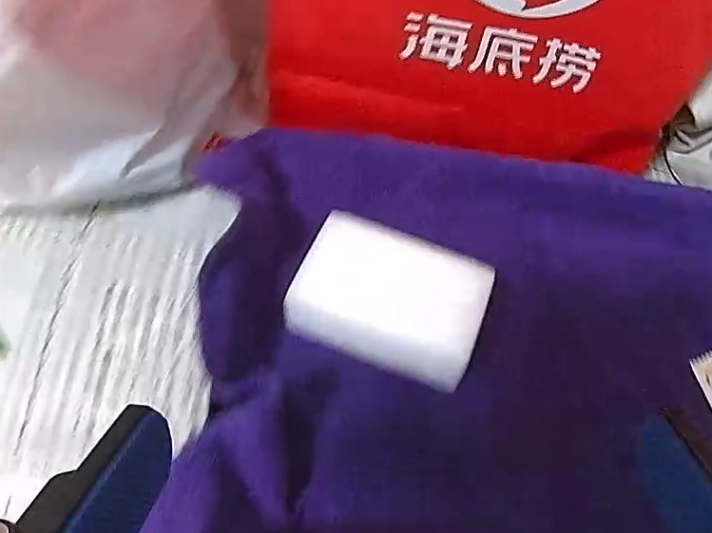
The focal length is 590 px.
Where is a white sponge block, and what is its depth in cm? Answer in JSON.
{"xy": [386, 297], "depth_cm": 24.0}
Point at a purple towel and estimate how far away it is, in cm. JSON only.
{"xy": [328, 468], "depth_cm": 22.4}
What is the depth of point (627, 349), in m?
0.287
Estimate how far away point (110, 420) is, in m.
0.220
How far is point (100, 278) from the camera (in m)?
0.255
